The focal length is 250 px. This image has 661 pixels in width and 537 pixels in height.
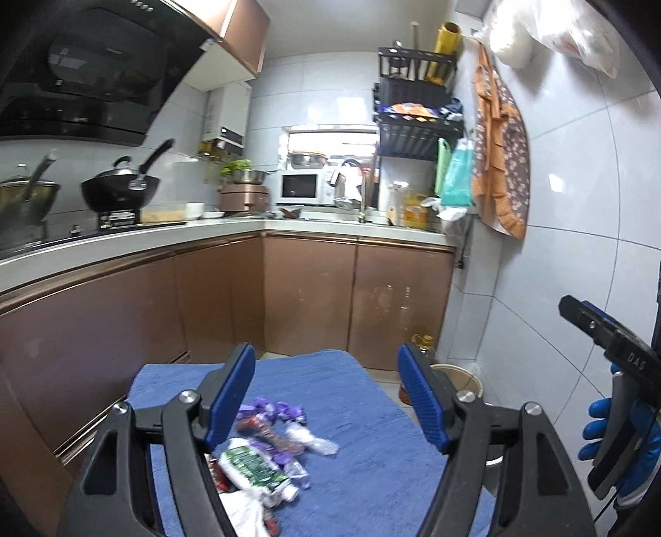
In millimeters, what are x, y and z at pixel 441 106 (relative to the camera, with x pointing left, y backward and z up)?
(-559, -930, 834)

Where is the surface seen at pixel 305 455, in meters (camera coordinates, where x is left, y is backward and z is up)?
(0.037, -0.358, -0.303)

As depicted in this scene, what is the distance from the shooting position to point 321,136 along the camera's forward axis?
1711 millimetres

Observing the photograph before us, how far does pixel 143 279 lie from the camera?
0.52m

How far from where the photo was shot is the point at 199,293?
2.515 feet

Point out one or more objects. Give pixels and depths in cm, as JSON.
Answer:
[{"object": "beige bucket", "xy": [463, 378], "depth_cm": 90.8}, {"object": "wok", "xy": [120, 186], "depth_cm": 54.2}, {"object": "white L-shaped counter", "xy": [231, 227], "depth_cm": 89.6}]

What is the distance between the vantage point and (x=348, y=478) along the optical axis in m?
0.31

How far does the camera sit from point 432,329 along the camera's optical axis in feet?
3.75

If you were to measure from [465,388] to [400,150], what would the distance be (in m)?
1.34

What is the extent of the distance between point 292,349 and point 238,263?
578 millimetres

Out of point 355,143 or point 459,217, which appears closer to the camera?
point 459,217

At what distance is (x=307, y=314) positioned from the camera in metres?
1.25

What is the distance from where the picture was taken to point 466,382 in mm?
893

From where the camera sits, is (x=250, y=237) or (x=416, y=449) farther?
(x=250, y=237)

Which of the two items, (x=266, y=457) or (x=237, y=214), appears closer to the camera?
(x=266, y=457)

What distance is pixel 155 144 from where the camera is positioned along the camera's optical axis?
0.95 meters

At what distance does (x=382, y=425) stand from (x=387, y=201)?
4.609 feet

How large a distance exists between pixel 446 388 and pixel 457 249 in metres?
1.10
